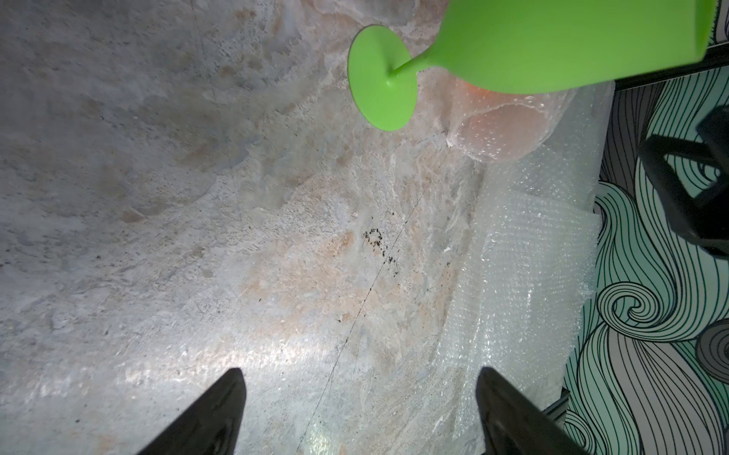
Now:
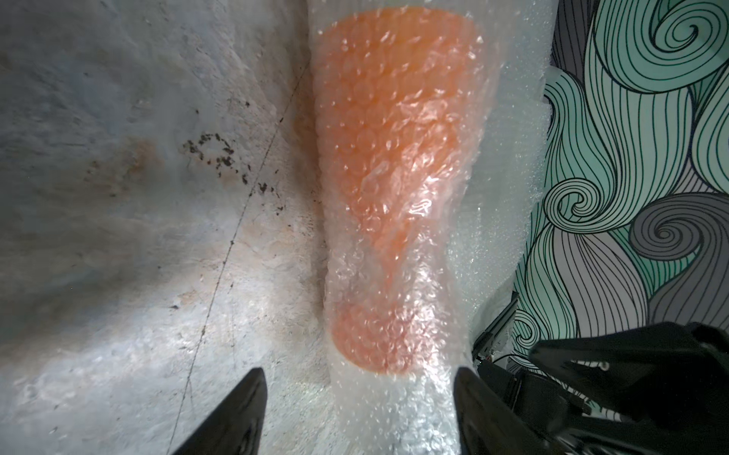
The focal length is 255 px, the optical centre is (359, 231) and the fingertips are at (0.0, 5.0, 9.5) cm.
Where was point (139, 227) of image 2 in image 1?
[338, 273]
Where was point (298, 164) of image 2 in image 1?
[409, 247]
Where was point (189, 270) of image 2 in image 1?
[349, 301]
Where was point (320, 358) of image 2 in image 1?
[397, 386]
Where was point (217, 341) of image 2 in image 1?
[350, 349]
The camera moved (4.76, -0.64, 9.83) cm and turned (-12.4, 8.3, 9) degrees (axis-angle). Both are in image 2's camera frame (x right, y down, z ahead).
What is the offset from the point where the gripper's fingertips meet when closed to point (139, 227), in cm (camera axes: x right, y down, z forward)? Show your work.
Match in image 1: (338, 273)
Lens distortion: small
With the camera's turn undone = (338, 273) rotated by (12.4, -8.3, -9) degrees = (303, 224)
Parallax in x = 303 - 139 = 164 px
Pixels from centre = 303 - 359 = -56 px
Depth = (focal length * move right - pixels from centre * move ahead) / parallax = (255 * 4.76 - (-56) * 9.83) / 164 = (1213.8 - (-550.48)) / 164 = 1764.28 / 164 = 10.8 cm
Right of the camera = (x - centre x) * depth / focal length = (139 - 359) * 10.8 / 255 = -9.3 cm
Down from the camera = (y - centre y) * depth / focal length = (227 - 231) * 10.8 / 255 = -0.2 cm
From the fingertips = (right, down, depth) - fingertips = (-9.3, -0.2, 10.8) - (0.0, 5.0, 9.5) = (-9.3, -5.2, 1.3) cm
Between the fingers? no
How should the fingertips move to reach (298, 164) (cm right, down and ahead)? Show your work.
Match in image 1: (409, 247)
Lens distortion: small
With the camera's turn undone = (409, 247) rotated by (12.4, -8.3, -9) degrees = (369, 187)
Parallax in x = 369 - 298 = 71 px
Pixels from centre = 369 - 359 = 10 px
Depth = (focal length * move right - pixels from centre * move ahead) / parallax = (255 * 4.76 - 10 * 9.83) / 71 = (1213.8 - 98.3) / 71 = 1115.5 / 71 = 15.7 cm
Right of the camera: about -3.7 cm
Down from the camera: about -3.8 cm
From the fingertips = (right, down, depth) - fingertips = (-3.7, -3.8, 15.7) - (0.0, 5.0, 9.5) = (-3.7, -8.8, 6.2) cm
Between the fingers? no
